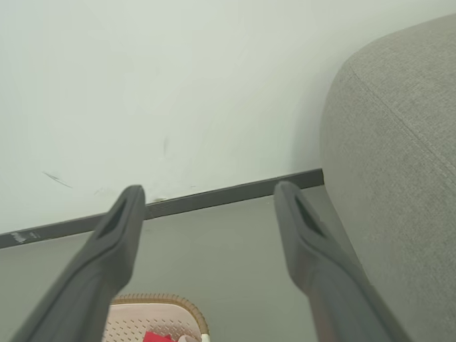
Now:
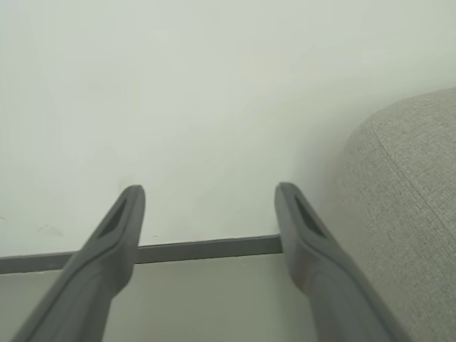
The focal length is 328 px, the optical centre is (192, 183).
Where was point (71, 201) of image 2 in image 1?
[122, 162]
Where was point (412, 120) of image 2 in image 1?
[378, 51]
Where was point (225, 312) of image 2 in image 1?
[256, 238]
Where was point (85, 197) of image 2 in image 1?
[133, 158]
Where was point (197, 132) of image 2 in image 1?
[219, 90]
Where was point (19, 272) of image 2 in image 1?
[81, 232]
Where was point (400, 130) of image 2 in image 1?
[369, 58]
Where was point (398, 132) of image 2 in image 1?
[368, 60]
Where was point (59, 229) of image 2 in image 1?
[113, 190]
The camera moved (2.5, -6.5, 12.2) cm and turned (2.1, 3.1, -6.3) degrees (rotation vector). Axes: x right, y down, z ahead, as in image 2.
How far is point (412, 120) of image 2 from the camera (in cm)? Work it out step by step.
Match in image 1: (378, 51)
Lens distortion: small
Corrected for the turn = (378, 51) rotated by (-2.1, -3.1, 6.3) degrees = (365, 88)
Shift in x = 365 − 412 = -47 px
Pixels from centre = 365 − 192 = 173 px
Depth = (focal length × move right − pixels from centre × move ahead) / shift = (328 × 2.5 − 173 × 12.2) / (-47) = (820 − 2110.6) / (-47) = -1290.6 / (-47) = 27.5 cm
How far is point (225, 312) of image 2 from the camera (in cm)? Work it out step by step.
Match in image 1: (256, 238)
Lens distortion: small
Corrected for the turn = (256, 238) rotated by (-2.1, -3.1, 6.3) degrees = (231, 256)
Shift in y = 256 − 312 = -56 px
Pixels from centre = 256 − 183 = 73 px
Depth = (focal length × move down − pixels from centre × move ahead) / shift = (328 × (-6.5) − 73 × 12.2) / (-56) = (-2132 − 890.6) / (-56) = -3022.6 / (-56) = 54.0 cm
